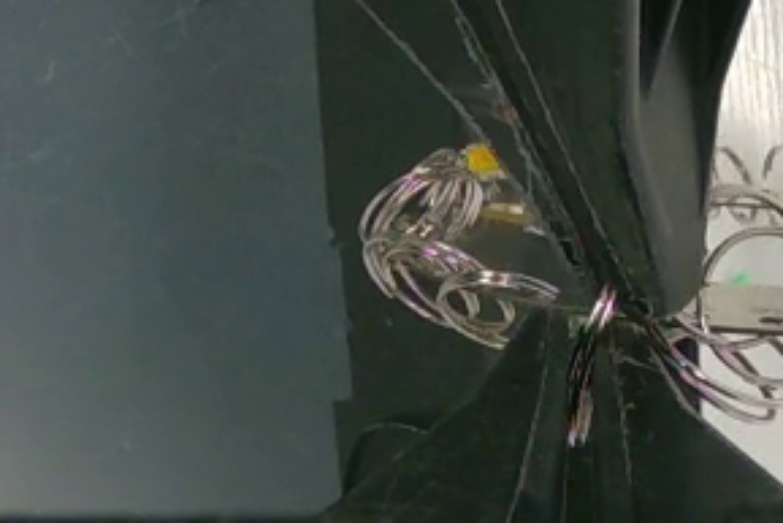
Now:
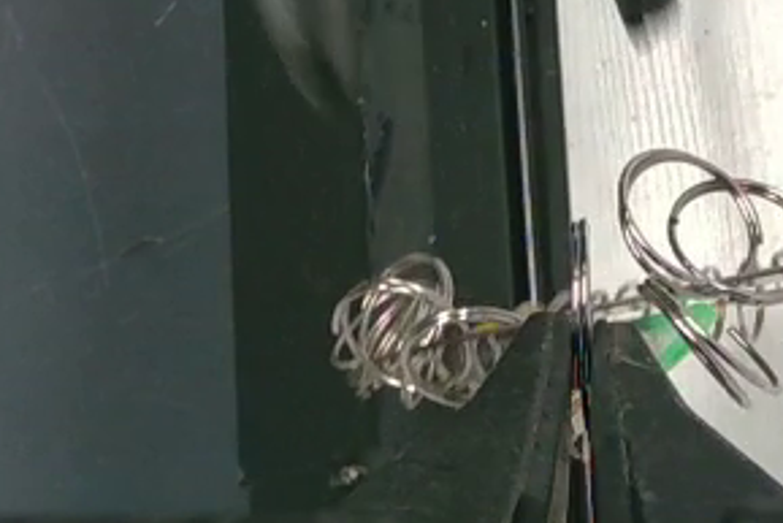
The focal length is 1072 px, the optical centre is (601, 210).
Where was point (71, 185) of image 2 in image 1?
out of view
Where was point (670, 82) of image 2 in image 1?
out of view
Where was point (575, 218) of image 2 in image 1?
out of view
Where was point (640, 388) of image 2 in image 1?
on the gripper
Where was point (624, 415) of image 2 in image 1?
on the gripper
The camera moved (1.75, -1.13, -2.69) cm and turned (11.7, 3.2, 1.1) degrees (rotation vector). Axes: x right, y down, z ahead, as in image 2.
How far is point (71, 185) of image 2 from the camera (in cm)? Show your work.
Match in image 1: out of view, so can't triangulate
Estimated depth ~ 50.2 cm
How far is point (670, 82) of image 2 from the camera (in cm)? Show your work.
Match in image 1: out of view, so can't triangulate
Estimated depth ~ 40.0 cm
